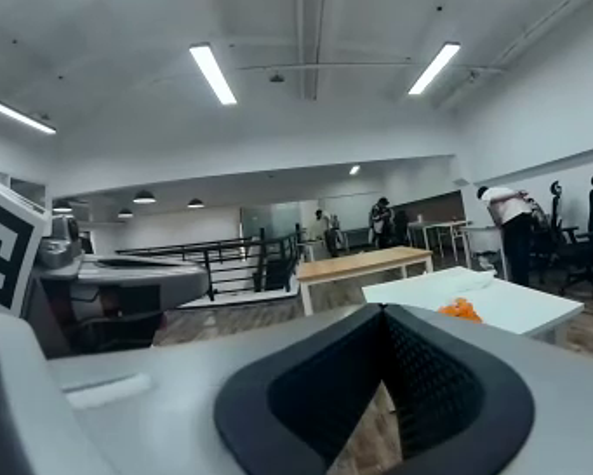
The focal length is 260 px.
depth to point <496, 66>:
230.5 centimetres.
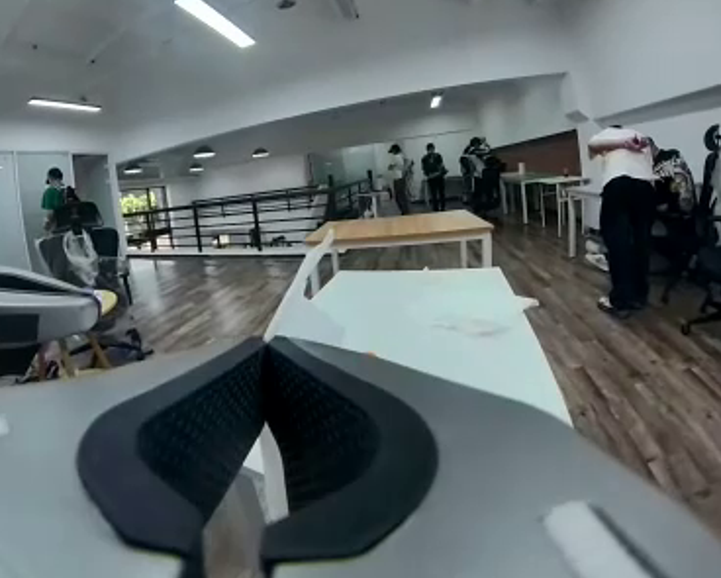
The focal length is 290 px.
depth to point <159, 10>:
179.1 centimetres.
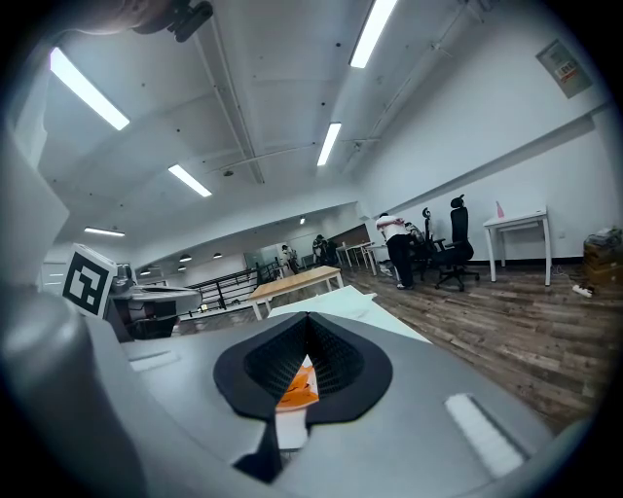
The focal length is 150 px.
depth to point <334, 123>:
173.7 centimetres.
